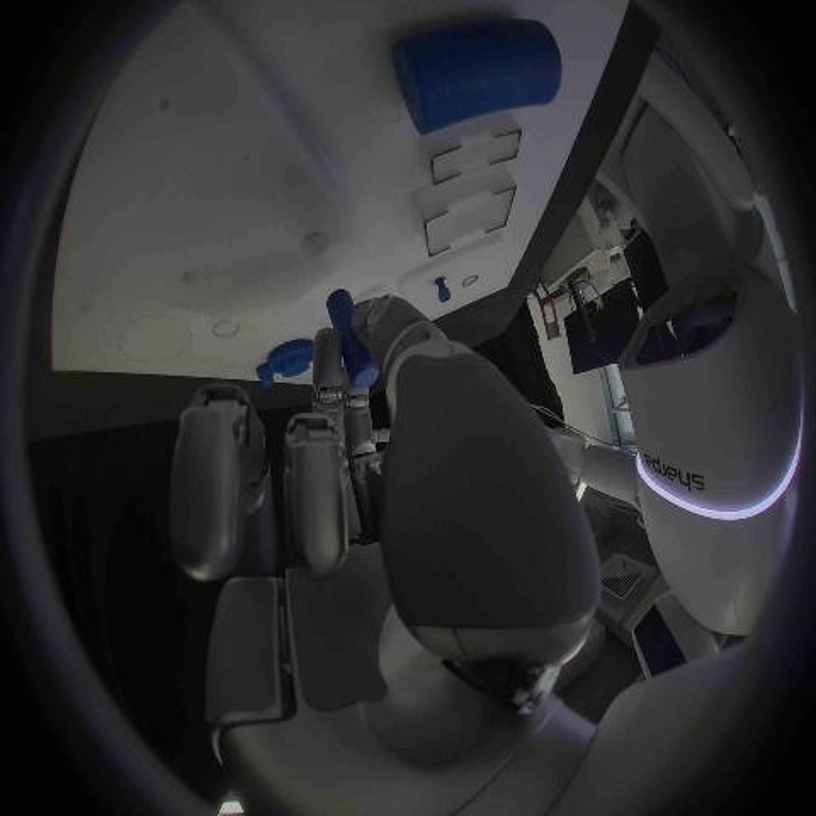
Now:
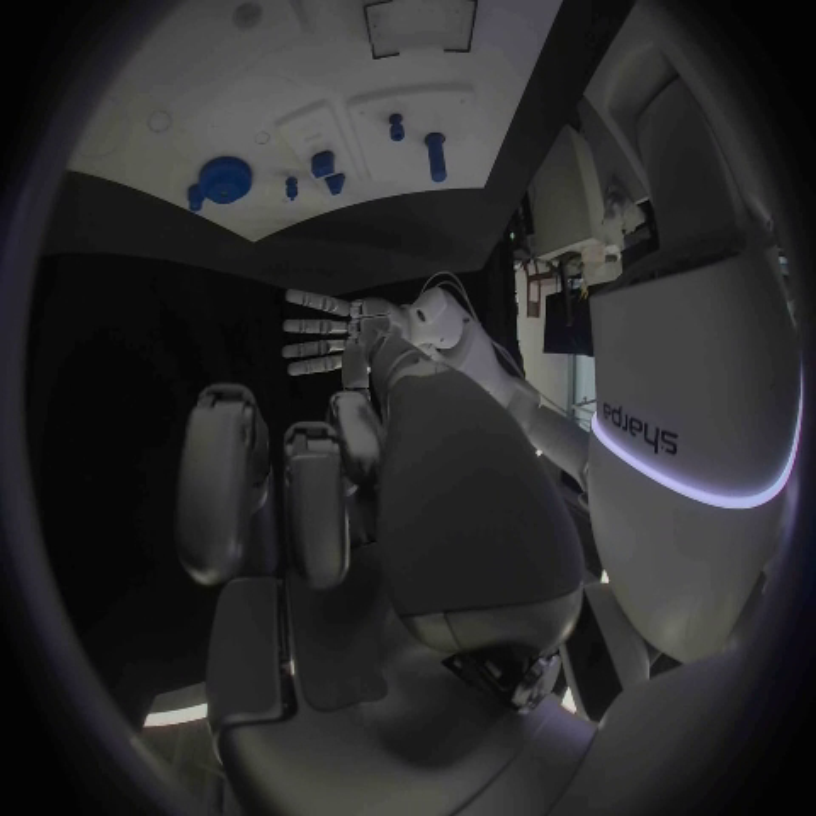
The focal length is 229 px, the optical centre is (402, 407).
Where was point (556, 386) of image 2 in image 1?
[593, 399]
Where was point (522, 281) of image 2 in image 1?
[536, 308]
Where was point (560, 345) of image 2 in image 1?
[588, 363]
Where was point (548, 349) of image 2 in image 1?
[577, 370]
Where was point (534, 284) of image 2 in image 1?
[548, 306]
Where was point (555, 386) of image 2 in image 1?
[591, 399]
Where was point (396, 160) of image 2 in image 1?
[437, 301]
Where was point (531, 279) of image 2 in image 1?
[543, 303]
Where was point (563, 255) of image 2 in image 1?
[571, 276]
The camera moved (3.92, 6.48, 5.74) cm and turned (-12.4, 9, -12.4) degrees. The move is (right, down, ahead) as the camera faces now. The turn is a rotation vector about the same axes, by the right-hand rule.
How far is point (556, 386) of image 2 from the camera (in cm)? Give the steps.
In image 1: (593, 399)
Lens distortion: too large to triangulate
Depth ≈ 310.8 cm
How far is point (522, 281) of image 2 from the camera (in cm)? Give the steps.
In image 1: (536, 308)
Lens distortion: too large to triangulate
Depth ≈ 254.7 cm
